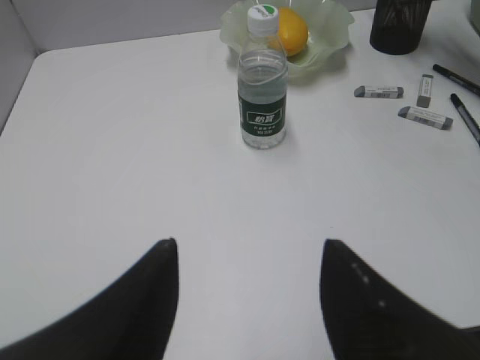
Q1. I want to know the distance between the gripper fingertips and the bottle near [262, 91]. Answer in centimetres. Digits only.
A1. 31.8

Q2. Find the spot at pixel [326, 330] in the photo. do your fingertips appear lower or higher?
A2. higher

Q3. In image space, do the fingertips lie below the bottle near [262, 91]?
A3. yes

